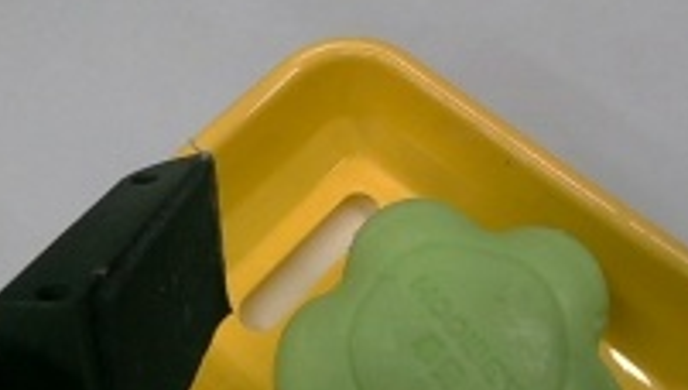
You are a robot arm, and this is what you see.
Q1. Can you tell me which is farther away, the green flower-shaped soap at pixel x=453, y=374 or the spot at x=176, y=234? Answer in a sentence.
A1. The more distant is the green flower-shaped soap at pixel x=453, y=374.

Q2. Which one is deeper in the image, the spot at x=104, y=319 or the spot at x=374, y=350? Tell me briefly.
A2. The spot at x=374, y=350, by depth.

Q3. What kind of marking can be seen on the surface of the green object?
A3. The green object bears raised or impressed lettering enclosed by a curved outline.

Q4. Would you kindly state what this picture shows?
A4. The picture shows a green, flower-shaped bar resting in a yellow dish, with a dark gripper part at the left.

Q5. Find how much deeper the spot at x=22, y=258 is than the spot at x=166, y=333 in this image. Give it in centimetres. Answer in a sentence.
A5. Depth difference is 11.0 cm.

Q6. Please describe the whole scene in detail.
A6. A glossy yellow dish with rounded corners rests on a plain grey surface, and a green object with rounded lobes lies inside it. An elongated slot is visible in the base of the dish. A dark gripper part extends into the view from the left, beside the dish.

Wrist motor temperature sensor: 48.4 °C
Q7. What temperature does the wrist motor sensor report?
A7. It reports 48.4 °C.

